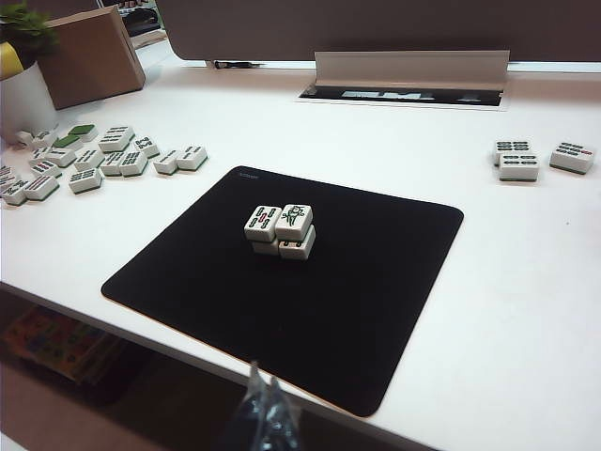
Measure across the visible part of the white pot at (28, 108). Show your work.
Real span ≈ 11.9 cm
Edge pixels: (11, 77), (32, 133)
Span in the image = √((32 - 11)² + (133 - 77)²) = 60 px
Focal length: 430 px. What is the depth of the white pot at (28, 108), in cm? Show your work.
Distance from the camera = focal length × real span / span in the image = 430 × 11.9 / 60 = 85.3 cm
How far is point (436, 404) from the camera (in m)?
0.355
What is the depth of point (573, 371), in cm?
35.6
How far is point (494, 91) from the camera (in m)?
0.749
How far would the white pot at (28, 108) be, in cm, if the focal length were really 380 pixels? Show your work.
Distance from the camera = focal length × real span / span in the image = 380 × 11.9 / 60 = 75.4 cm
